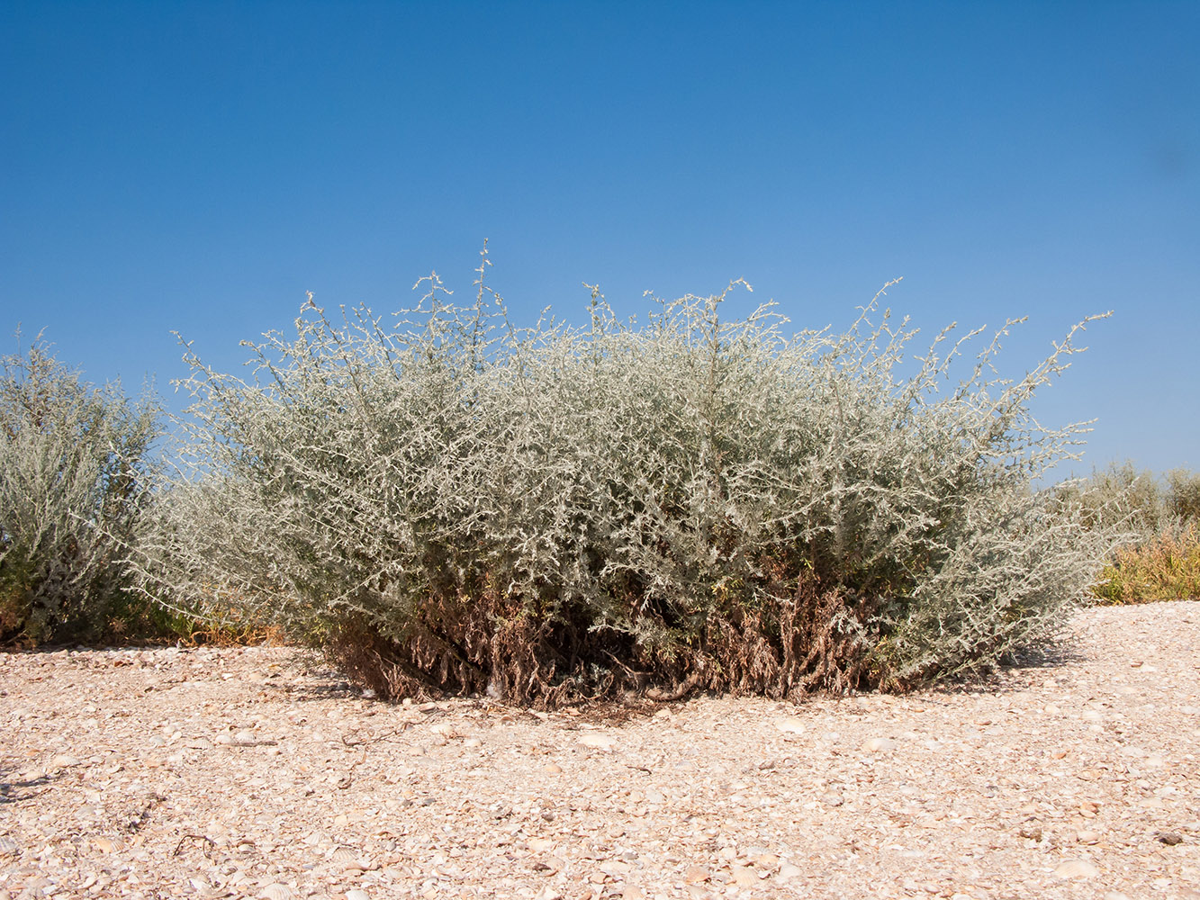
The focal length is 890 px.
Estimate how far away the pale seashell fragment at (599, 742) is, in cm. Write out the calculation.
Endpoints: (579, 737), (616, 745)
Real size ≈ 19.6 cm
Size in pixels = √((616 - 579)² + (745 - 737)²) = 38 px
Distance = focal length × real size / size in pixels = 890 × 19.6 / 38 = 459.1 cm
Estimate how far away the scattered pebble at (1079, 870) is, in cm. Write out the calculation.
Endpoints: (1053, 873), (1099, 873)
Real size ≈ 16.2 cm
Size in pixels = 1099 - 1053 = 46 px
Distance = focal length × real size / size in pixels = 890 × 16.2 / 46 = 313.4 cm
